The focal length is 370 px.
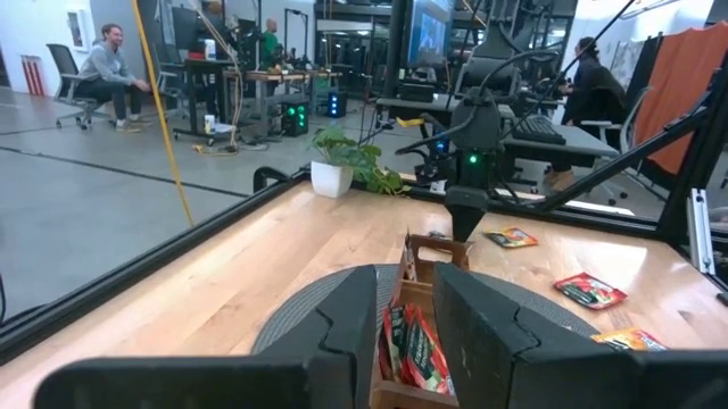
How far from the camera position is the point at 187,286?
0.42 meters

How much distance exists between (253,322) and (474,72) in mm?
436

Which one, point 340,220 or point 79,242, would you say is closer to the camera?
point 340,220

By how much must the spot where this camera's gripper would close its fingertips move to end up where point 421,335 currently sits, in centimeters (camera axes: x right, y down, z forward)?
(3.3, 8.1, 18.0)

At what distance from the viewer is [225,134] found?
14.045ft

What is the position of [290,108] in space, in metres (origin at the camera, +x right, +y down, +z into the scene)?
(-0.941, -1.233, 4.530)

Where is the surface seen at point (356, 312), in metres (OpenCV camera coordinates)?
(-0.002, 0.020, 0.072)

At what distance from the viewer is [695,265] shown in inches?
23.11

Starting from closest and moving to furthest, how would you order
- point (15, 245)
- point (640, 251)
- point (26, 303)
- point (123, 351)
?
1. point (123, 351)
2. point (640, 251)
3. point (26, 303)
4. point (15, 245)

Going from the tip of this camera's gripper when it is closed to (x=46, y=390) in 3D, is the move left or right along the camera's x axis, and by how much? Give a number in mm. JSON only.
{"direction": "left", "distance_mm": 41}

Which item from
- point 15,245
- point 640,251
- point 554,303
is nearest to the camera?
point 554,303

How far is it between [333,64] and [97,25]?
294.8cm

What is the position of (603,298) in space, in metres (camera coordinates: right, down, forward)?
(0.303, 0.115, 0.468)

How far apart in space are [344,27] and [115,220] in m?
3.27

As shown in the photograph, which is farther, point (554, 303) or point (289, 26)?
point (289, 26)

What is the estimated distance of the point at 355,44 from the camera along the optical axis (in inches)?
170.79

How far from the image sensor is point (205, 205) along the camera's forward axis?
271.1 cm

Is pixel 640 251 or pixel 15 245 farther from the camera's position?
pixel 15 245

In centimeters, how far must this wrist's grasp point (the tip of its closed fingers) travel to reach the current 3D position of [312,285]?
35.4

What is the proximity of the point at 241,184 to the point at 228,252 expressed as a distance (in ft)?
9.26

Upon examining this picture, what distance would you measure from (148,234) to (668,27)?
4.81 m

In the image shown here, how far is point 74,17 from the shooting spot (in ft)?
14.55

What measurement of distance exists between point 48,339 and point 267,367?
1.389 ft

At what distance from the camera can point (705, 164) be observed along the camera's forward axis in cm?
61.2

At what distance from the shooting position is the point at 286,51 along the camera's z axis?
14.152ft

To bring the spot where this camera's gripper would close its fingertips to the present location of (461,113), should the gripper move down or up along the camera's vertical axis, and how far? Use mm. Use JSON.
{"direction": "up", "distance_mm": 145}

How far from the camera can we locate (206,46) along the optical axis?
3582 mm
